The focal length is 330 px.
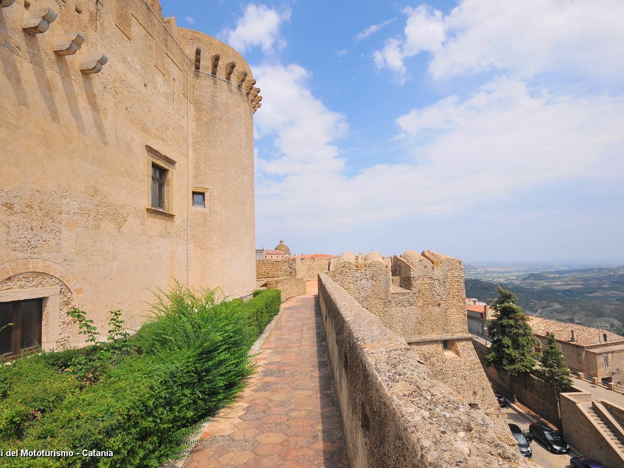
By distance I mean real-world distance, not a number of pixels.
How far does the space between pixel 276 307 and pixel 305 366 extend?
21.2ft

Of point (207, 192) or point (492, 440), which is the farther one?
point (207, 192)

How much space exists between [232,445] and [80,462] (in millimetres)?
1771

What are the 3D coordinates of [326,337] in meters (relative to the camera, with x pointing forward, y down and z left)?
(7.55, 2.37, -0.35)

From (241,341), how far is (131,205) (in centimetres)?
461

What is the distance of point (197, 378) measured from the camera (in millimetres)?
4130

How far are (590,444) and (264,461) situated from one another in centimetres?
2135

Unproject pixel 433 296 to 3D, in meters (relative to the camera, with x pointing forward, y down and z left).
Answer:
(11.10, 2.13, -4.16)

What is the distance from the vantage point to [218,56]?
40.9 feet

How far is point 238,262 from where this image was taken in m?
13.1

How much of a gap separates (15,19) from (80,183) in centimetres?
268

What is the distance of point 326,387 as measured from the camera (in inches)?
207

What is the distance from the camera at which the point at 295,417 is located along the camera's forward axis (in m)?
4.29

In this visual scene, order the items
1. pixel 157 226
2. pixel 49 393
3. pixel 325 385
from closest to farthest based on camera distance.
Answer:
pixel 49 393, pixel 325 385, pixel 157 226

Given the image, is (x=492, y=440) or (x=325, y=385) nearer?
(x=492, y=440)

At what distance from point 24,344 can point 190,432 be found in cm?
383

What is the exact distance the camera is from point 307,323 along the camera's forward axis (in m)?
10.5

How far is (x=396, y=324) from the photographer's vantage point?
1080 cm

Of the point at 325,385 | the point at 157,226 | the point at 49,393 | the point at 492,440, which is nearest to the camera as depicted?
the point at 492,440

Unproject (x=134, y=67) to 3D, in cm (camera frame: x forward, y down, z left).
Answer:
(841, -414, 441)

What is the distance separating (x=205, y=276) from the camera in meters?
11.8

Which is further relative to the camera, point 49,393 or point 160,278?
point 160,278

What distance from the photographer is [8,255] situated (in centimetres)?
525
